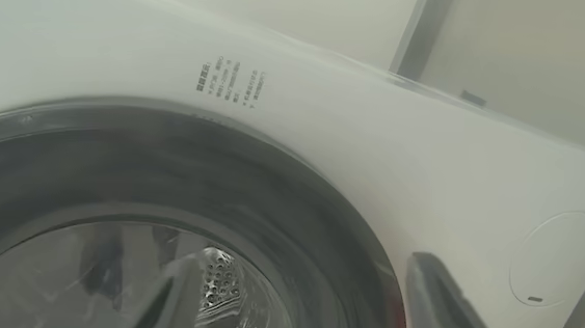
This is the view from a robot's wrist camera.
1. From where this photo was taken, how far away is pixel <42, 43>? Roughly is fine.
0.33 metres.
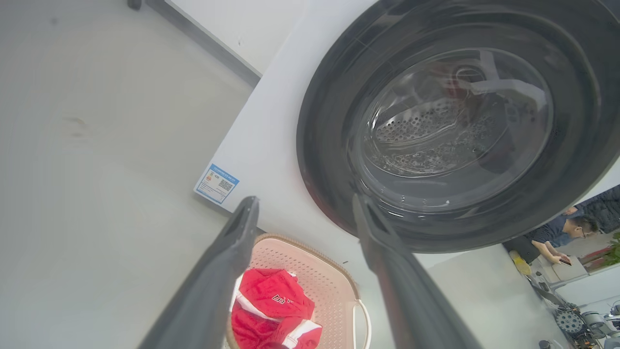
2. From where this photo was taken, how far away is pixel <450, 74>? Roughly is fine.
0.34 metres.
